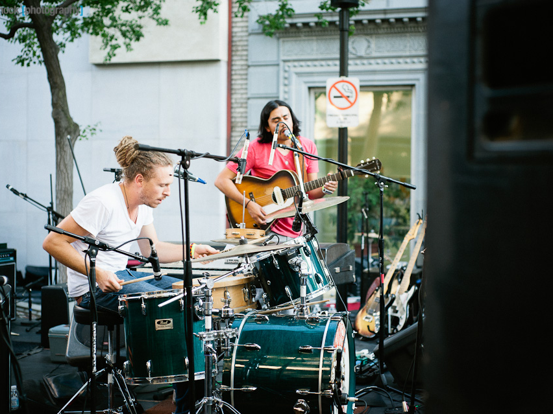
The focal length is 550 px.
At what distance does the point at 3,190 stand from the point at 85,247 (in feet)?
23.2

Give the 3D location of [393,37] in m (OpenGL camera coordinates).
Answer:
(1.73, 2.52, -8.23)

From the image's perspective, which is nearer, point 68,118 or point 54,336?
point 54,336

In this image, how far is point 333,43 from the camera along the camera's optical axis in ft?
27.6

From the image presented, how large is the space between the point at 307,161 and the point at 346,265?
3.41 feet

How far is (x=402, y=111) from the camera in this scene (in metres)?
8.70

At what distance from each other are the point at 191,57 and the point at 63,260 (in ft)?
19.4

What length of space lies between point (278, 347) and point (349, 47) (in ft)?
20.4

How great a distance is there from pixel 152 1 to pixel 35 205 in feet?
13.4

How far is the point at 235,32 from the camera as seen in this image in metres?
8.82

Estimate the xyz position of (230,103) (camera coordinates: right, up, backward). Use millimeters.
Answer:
(-750, 1678, -8878)

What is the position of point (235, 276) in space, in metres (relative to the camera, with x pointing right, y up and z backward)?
(-0.27, -0.47, -3.71)

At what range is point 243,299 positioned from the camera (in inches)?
147

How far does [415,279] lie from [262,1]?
5.02 meters

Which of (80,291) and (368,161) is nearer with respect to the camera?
(80,291)

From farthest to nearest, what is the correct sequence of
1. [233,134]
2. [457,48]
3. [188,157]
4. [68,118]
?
[233,134] > [68,118] > [188,157] > [457,48]

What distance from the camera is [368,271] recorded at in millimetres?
6804

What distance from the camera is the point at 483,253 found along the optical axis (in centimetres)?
79

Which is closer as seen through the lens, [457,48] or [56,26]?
[457,48]

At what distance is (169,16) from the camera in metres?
8.75

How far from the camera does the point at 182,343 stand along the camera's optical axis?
3.28 m

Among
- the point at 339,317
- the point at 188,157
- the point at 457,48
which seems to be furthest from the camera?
the point at 339,317

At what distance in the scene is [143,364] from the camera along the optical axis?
10.6ft
